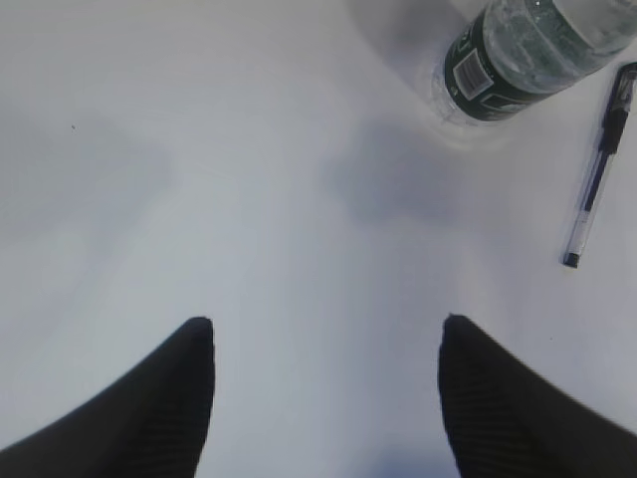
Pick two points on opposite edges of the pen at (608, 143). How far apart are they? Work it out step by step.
Physical size ≈ 14.8 cm
Opposite edges: (572, 267), (632, 63)
Size in the image = sqrt((632 - 572)^2 + (267 - 63)^2) = 213 px
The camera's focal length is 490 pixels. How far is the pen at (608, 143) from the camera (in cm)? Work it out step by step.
Depth = focal length * physical size / size in the image = 490 * 14.8 / 213 = 34.0 cm
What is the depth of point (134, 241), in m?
0.295
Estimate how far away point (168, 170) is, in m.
0.300
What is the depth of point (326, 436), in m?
0.303
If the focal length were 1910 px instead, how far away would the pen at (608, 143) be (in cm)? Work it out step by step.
Depth = focal length * physical size / size in the image = 1910 * 14.8 / 213 = 132.7 cm
